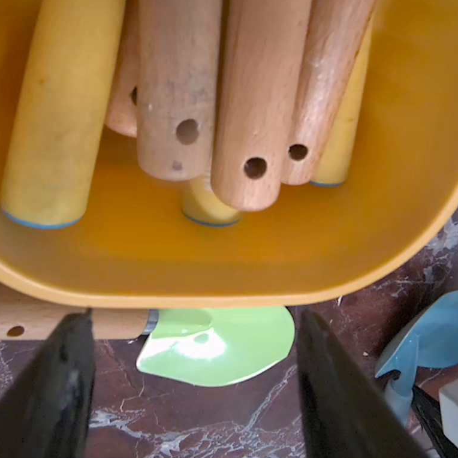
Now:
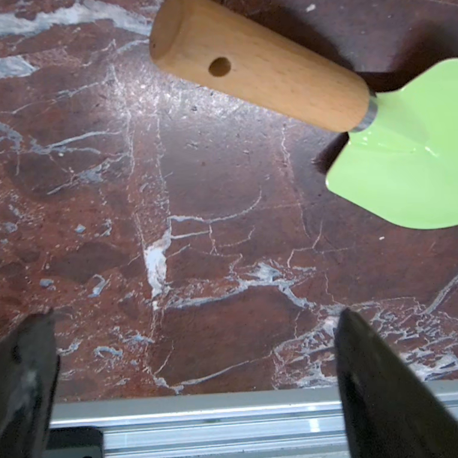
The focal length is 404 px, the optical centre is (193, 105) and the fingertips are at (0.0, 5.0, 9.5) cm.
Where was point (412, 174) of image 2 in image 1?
[205, 342]
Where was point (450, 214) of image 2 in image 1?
[240, 369]
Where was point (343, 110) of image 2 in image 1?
[123, 333]
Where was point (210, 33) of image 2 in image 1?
[5, 314]
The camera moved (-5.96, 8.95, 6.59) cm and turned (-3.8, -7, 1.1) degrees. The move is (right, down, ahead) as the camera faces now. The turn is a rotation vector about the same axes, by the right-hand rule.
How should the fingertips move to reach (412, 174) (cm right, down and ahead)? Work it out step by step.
Match in image 1: (205, 342)
Lens distortion: small
With the camera's turn undone = (205, 342) rotated by (3.8, 7, -1.1) degrees = (258, 309)
Disparity in x = 258 - 412 = -154 px
Pixels from centre = 258 - 193 = 65 px
Depth = (focal length * move right - pixels from centre * move ahead) / disparity = (404 * (-5.96) - 65 * 6.59) / (-154) = (-2407.84 - 428.35) / (-154) = -2836.19 / (-154) = 18.4 cm
Right of the camera = (x - centre x) * depth / focal length = (412 - 193) * 18.4 / 404 = 10.0 cm
Down from the camera = (y - centre y) * depth / focal length = (174 - 105) * 18.4 / 404 = 3.1 cm
Offset = (right, down, depth) - fingertips = (10.0, 3.1, 18.4) - (0.0, 5.0, 9.5) = (10.0, -1.9, 8.9) cm
Between the fingers? no
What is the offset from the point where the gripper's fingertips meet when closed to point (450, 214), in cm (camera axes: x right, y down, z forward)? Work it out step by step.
Match in image 1: (240, 369)
Lens distortion: small
With the camera's turn undone = (240, 369) rotated by (3.8, 7, -1.1) degrees = (293, 336)
Disparity in x = 293 - 450 = -157 px
Pixels from centre = 293 - 193 = 100 px
Depth = (focal length * move right - pixels from centre * move ahead) / disparity = (404 * (-5.96) - 100 * 6.59) / (-157) = (-2407.84 - 659) / (-157) = -3066.84 / (-157) = 19.5 cm
Right of the camera: about 12.4 cm
Down from the camera: about 5.0 cm
Offset = (right, down, depth) - fingertips = (12.4, 5.0, 19.5) - (0.0, 5.0, 9.5) = (12.4, 0.0, 10.0) cm
Between the fingers? no
